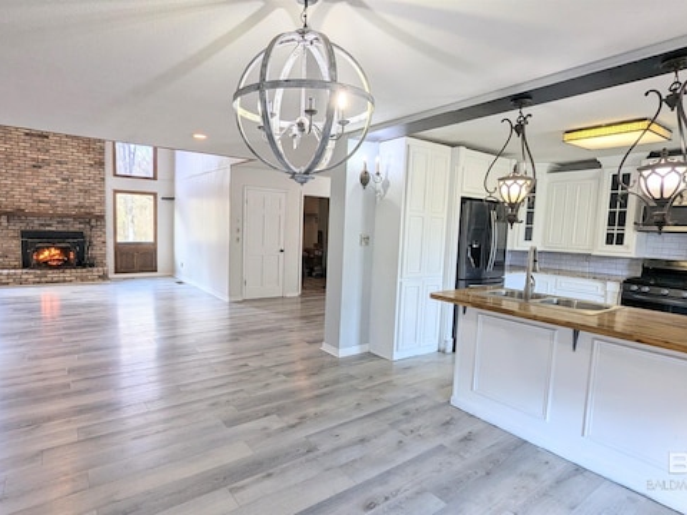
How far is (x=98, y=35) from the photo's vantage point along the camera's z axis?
6.49 feet

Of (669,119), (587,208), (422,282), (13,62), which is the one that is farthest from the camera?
(587,208)

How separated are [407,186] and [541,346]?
198 centimetres

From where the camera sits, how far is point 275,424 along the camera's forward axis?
9.13ft

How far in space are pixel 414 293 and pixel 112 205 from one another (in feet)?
25.8

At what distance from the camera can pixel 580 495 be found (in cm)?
231

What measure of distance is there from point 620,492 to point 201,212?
7.70 meters

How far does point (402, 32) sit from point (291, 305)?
5384mm

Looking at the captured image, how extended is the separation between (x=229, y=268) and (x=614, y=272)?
572 cm

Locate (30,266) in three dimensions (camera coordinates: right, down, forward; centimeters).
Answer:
(-679, 20, 791)

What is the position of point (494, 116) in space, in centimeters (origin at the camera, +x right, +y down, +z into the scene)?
(125, -118, 344)

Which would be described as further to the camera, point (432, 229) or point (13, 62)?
point (432, 229)

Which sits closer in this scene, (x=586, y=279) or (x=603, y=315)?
(x=603, y=315)

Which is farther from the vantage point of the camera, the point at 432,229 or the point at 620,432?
the point at 432,229

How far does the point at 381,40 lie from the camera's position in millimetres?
2135

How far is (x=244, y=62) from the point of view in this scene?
2365 mm

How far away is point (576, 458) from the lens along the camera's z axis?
2628mm

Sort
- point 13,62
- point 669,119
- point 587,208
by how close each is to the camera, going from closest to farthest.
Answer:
point 13,62 < point 669,119 < point 587,208

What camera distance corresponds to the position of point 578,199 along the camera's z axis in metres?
5.30

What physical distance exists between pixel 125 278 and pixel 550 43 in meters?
9.38

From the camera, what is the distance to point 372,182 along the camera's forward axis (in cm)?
430

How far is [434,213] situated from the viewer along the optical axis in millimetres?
4390

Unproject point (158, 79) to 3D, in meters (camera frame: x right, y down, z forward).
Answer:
(-1.29, -1.23, 2.61)
